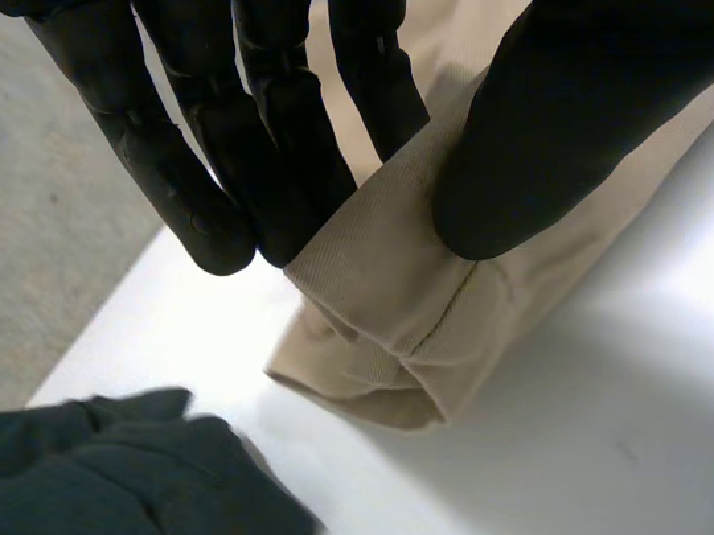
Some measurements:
Depth reading at the dark garment at [94, 494] (m)?
0.202
what is distance between the dark garment at [94, 494] and the surface at [340, 415]
Give it in m.
0.103
How far away from the viewer does the surface at [692, 341] sit (m)?
0.132
Need depth of the surface at [184, 305] from the camera. Give it in m.
0.384
How far does the surface at [261, 531] lie from the point of view of this shot (m)?
0.168
